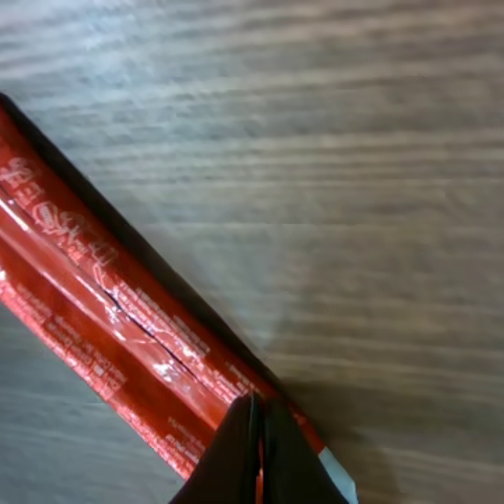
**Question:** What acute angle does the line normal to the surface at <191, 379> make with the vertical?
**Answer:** 3 deg.

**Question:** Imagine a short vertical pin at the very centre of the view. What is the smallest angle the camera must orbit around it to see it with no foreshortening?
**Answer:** 63 deg.

